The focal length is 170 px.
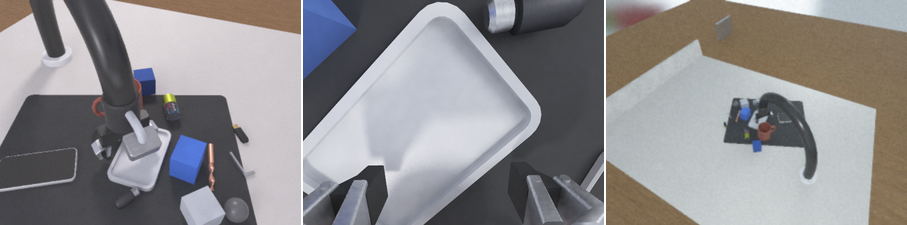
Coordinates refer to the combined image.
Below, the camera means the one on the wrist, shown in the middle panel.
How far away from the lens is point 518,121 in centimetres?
11.2

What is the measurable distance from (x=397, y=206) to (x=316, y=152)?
67 mm

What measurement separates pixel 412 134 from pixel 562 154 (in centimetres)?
11.0

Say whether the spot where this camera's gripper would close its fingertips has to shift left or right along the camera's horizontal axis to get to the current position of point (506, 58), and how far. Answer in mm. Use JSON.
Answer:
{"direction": "right", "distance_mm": 36}

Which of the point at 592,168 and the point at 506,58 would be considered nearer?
the point at 506,58

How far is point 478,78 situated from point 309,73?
9.9 cm

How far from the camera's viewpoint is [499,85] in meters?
0.105

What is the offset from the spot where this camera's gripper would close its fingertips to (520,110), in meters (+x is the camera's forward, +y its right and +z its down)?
(0.005, 0.047, -0.044)

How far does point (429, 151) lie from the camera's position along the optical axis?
0.114m

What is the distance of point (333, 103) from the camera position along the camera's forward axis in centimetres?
10.4

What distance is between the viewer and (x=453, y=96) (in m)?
0.105

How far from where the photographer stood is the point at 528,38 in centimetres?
10.1

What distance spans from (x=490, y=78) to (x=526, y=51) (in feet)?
0.090

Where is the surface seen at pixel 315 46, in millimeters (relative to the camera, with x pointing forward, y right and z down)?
(80, -66, -32)

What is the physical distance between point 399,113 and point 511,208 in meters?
0.116

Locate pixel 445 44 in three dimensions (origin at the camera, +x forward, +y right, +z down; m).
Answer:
(0.096, -0.004, -0.039)

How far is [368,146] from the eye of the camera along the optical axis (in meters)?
0.110

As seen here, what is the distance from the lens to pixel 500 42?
0.100 meters

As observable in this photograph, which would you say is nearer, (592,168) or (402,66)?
(402,66)

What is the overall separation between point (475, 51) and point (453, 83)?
0.022 meters

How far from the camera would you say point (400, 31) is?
0.313 ft

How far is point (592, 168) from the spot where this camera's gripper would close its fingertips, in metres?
0.111

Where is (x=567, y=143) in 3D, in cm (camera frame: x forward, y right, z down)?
(12.3, 8.3, 2.2)
